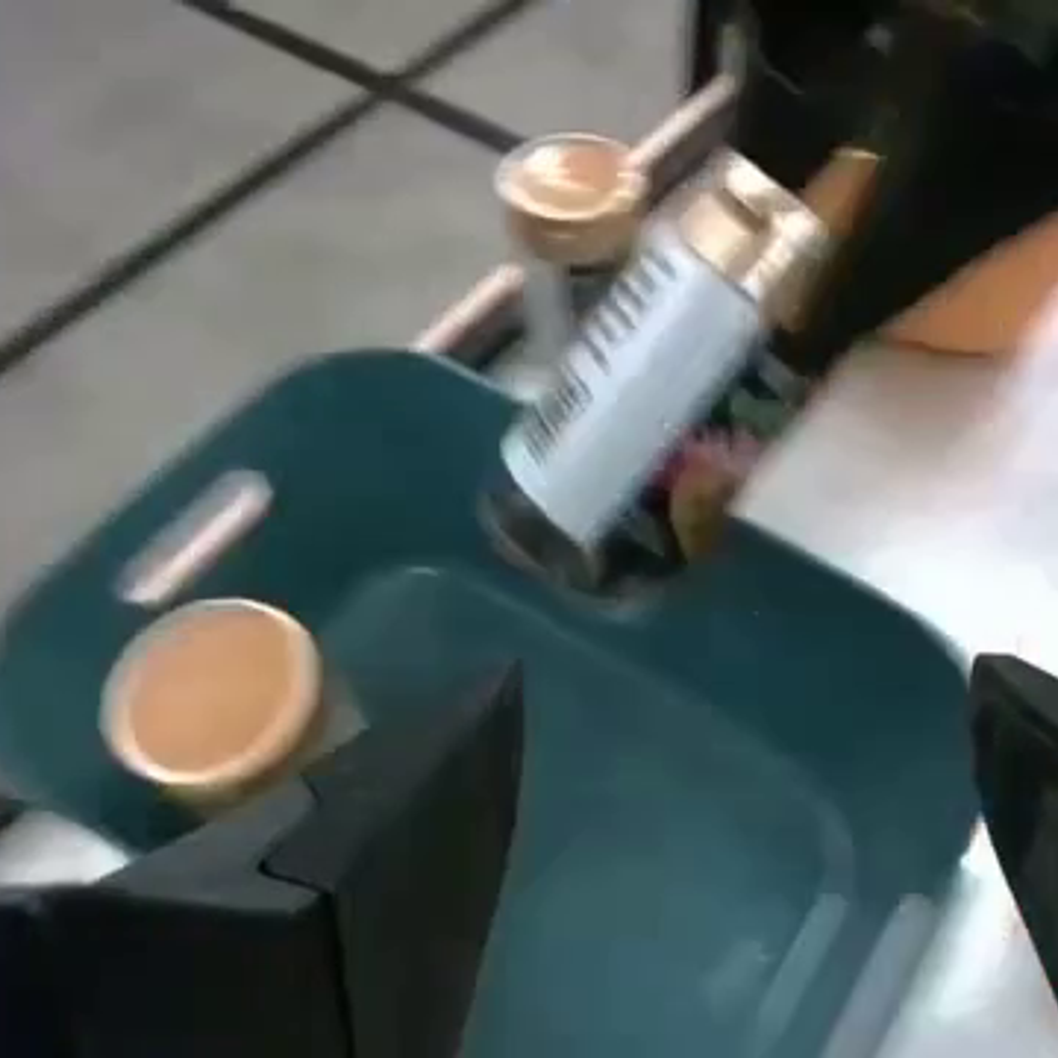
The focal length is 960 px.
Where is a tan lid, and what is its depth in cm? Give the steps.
Position in the image: (210, 692)
Opposite edges: (104, 699), (318, 699)
Size in the image = 318 - 104 = 214 px
Real size ≈ 6.2 cm
Depth = focal length · real size / size in the image = 960 · 6.2 / 214 = 27.8 cm
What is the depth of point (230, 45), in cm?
218.4
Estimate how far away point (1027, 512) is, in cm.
45.0
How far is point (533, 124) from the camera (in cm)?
203.4
